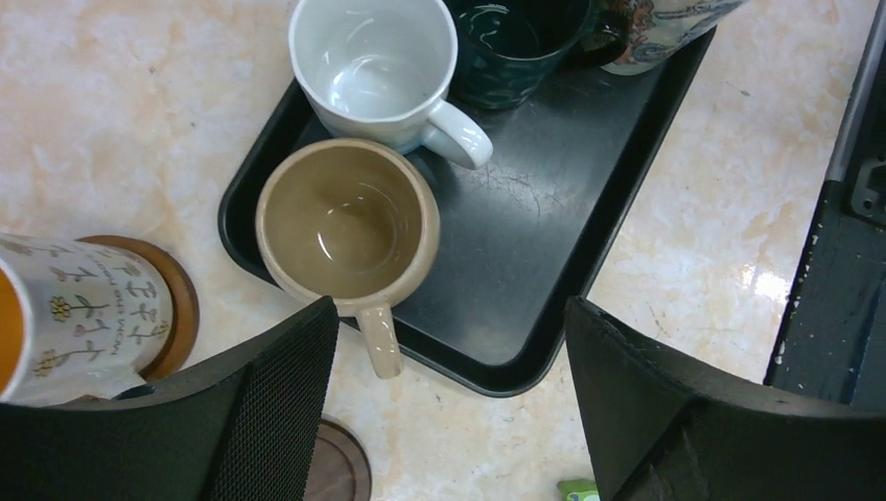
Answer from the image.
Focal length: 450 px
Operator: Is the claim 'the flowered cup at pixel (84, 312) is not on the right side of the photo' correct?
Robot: yes
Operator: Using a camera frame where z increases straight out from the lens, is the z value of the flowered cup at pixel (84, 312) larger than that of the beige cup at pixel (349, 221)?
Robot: no
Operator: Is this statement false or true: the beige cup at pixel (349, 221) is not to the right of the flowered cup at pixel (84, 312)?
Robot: false
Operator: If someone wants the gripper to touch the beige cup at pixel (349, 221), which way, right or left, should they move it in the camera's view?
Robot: left
